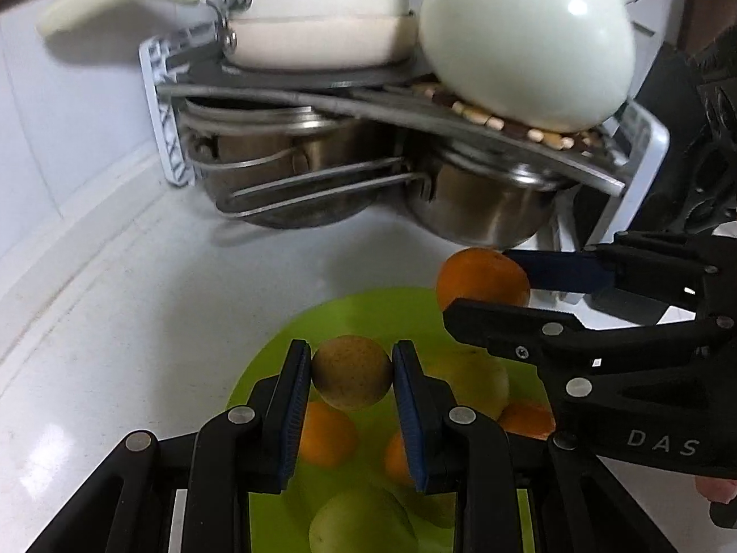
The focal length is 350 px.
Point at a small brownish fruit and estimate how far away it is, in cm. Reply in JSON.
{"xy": [351, 370], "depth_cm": 10.9}
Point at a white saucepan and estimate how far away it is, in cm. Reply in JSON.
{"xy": [316, 13], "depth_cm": 19.4}
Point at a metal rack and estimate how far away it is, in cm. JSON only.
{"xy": [344, 95], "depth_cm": 20.9}
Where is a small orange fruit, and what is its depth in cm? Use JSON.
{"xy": [328, 435], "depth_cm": 15.5}
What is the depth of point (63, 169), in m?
0.221
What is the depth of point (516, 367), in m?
0.201
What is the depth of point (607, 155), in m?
0.185
